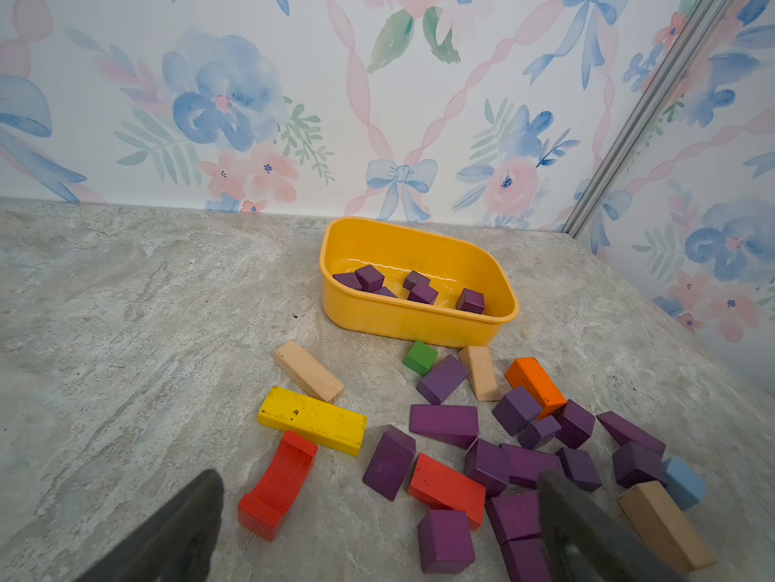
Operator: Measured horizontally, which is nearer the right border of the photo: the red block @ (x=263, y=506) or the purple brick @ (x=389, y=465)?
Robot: The purple brick
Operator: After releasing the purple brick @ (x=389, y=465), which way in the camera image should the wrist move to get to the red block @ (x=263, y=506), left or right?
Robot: Left
